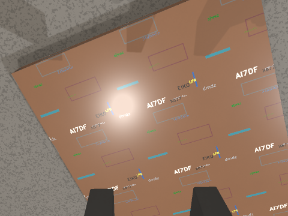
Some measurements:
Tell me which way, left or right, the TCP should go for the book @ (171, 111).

right

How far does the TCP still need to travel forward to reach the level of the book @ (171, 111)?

3.0 inches

